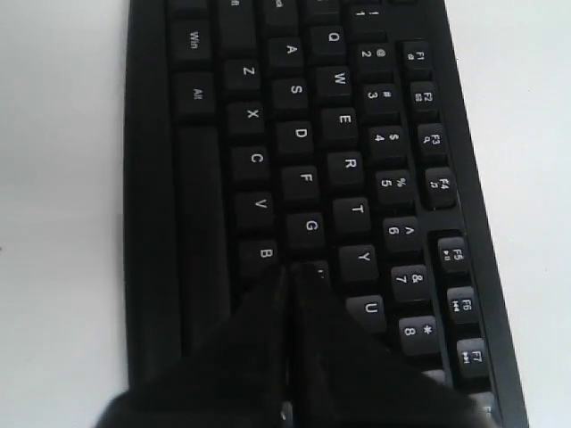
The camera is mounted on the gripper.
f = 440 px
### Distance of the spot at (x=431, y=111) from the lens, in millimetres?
185 millimetres

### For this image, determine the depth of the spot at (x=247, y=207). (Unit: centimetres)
16.9 centimetres

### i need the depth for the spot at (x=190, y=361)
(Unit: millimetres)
71 millimetres

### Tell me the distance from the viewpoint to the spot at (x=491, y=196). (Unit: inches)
8.1 inches

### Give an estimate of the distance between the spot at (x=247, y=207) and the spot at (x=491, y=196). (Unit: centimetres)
11.7 centimetres

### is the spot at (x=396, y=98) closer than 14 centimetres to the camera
no

